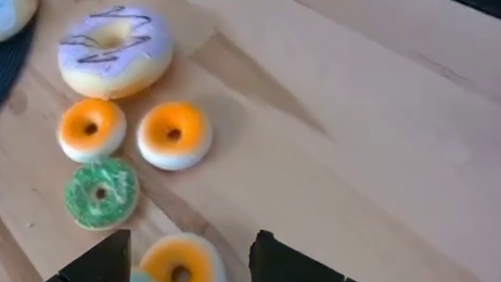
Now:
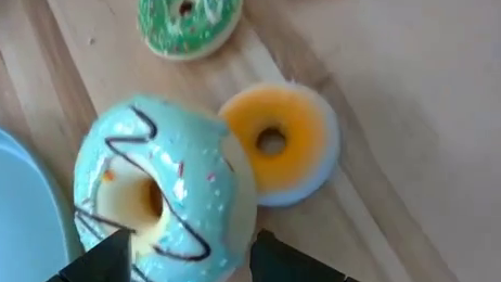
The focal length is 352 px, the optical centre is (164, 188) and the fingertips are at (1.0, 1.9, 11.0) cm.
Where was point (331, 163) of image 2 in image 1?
out of view
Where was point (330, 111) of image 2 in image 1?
[212, 247]
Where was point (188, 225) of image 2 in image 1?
out of view
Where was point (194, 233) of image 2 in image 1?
out of view
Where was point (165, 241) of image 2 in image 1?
out of view
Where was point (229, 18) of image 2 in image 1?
[132, 198]
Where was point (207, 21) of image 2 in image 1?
[118, 202]
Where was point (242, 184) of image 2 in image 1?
out of view
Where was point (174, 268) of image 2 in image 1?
out of view
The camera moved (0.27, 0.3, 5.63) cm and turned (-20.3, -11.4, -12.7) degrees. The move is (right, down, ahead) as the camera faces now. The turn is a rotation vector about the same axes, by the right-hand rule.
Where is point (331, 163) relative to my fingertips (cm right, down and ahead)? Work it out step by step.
In image 1: out of view, so can't triangulate
Depth ≈ 12.6 cm
Right of the camera = (x − centre x) × depth ÷ focal length = (331 − 164) × 12.6 ÷ 352 = 6.0 cm
Down from the camera = (y − centre y) × depth ÷ focal length = (163 − 188) × 12.6 ÷ 352 = -0.9 cm
Offset = (right, down, depth) − fingertips = (6.0, -0.9, 12.6) − (1.0, 1.9, 11.0) = (5.0, -2.8, 1.6) cm
Between the fingers? no
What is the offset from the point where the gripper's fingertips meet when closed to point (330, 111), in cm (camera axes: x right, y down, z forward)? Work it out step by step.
In image 1: (212, 247)
Lens distortion: small
With the camera's turn undone = (212, 247) rotated by (20.3, 11.4, 12.7) degrees = (285, 139)
Shift in x = 285 − 330 = -45 px
Pixels from centre = 285 − 164 = 121 px
Depth = (focal length × move right − pixels from centre × move ahead) ÷ shift = (352 × 0.27 − 121 × 5.63) ÷ (-45) = (95.04 − 681.23) ÷ (-45) = -586.19 ÷ (-45) = 13.0 cm
Right of the camera = (x − centre x) × depth ÷ focal length = (330 − 164) × 13.0 ÷ 352 = 6.1 cm
Down from the camera = (y − centre y) × depth ÷ focal length = (111 − 188) × 13.0 ÷ 352 = -2.8 cm
Offset = (right, down, depth) − fingertips = (6.1, -2.8, 13.0) − (1.0, 1.9, 11.0) = (5.1, -4.7, 2.0) cm
Between the fingers? no
